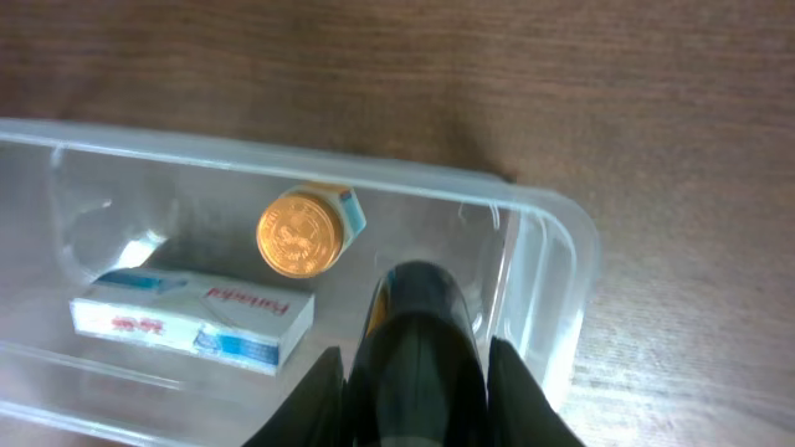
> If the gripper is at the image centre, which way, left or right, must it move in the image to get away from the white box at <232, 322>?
right
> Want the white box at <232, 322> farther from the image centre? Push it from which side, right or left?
right
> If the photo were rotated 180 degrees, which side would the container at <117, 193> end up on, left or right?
right
